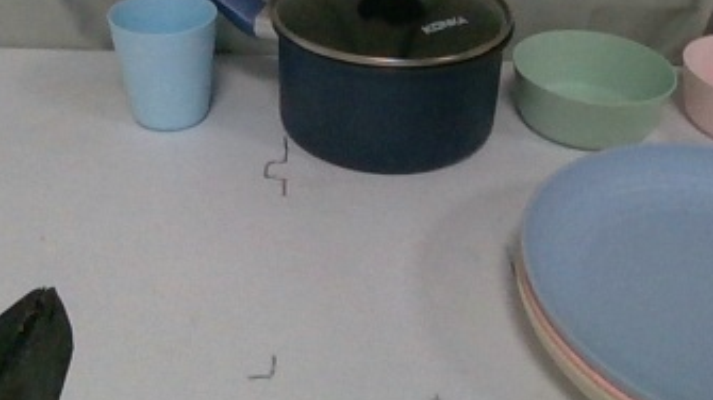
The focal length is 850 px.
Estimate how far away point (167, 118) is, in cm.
61.2
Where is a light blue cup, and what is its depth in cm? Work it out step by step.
Location: (164, 26)
Edges: (120, 61), (211, 61)
Size in pixels = 211 - 120 = 91 px
True size: about 6.4 cm
Distance = focal length * true size / size in pixels = 850 * 6.4 / 91 = 59.8 cm
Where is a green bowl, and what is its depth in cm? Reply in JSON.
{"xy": [605, 69], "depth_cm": 67.1}
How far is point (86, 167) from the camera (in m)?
0.578
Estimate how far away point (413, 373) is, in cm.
42.6
